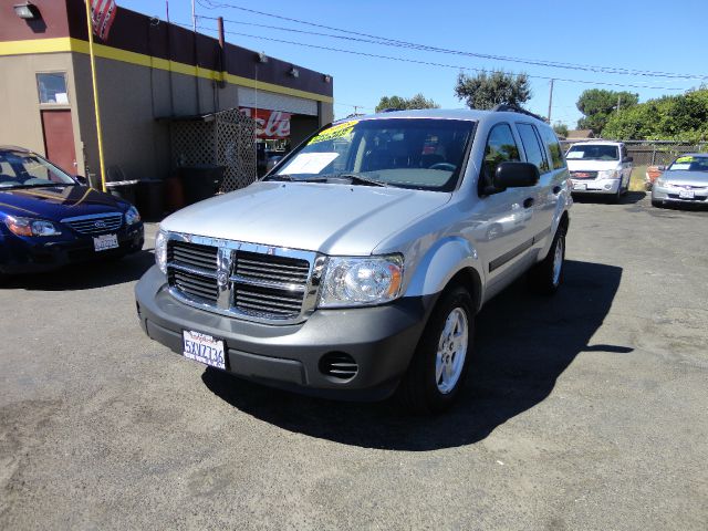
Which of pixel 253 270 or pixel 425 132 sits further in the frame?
pixel 425 132

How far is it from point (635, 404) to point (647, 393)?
0.76ft

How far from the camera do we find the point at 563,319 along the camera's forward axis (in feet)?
17.3

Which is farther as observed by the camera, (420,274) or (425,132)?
(425,132)

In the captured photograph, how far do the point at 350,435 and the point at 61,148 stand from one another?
10.6m

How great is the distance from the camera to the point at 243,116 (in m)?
15.0

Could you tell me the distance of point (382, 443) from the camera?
305 cm

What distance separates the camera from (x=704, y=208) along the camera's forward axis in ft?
48.5

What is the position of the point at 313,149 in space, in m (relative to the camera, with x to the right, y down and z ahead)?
(-0.33, -0.95, 4.52)

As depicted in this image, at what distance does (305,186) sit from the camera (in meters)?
3.81

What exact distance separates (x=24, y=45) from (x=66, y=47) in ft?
3.30

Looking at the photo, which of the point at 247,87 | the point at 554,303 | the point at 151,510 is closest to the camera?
the point at 151,510

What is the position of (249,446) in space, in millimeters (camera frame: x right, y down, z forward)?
(-571, 988, 3010)

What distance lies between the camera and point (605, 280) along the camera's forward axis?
6.85 m

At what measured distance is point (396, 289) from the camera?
9.04ft

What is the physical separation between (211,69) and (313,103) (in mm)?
7139

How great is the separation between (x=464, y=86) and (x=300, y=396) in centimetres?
4156

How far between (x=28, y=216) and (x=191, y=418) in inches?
154

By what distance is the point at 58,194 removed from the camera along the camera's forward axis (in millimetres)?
6723

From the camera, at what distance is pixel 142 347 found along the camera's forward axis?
4387 mm

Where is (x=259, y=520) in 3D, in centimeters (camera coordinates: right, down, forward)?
(-42, 113, 243)

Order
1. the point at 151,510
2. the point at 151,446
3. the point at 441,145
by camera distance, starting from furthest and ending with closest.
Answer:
the point at 441,145, the point at 151,446, the point at 151,510

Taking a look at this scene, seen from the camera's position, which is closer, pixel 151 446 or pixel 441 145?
pixel 151 446
